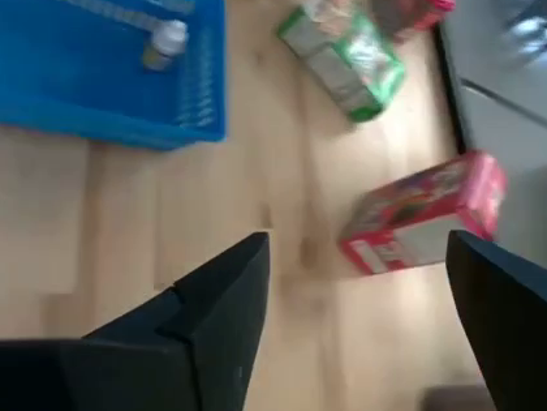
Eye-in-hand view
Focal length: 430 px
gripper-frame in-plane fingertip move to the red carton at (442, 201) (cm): right 7.0; down 6.5
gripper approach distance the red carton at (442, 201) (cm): 18.4
